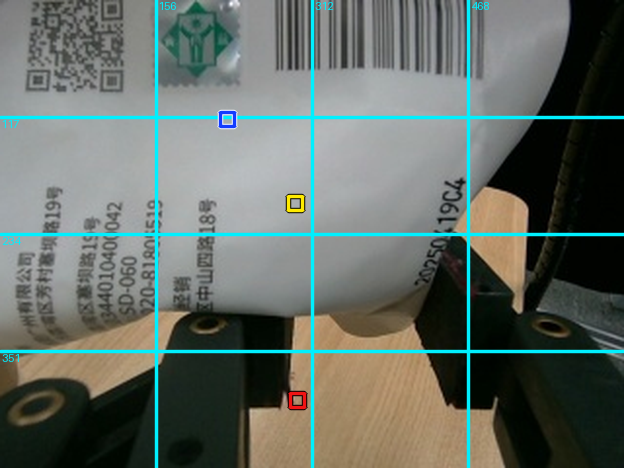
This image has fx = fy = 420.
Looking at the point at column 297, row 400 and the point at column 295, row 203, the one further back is the point at column 297, row 400.
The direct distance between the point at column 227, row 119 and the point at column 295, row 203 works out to 0.016 m.
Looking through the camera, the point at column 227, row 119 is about 0.062 m away.
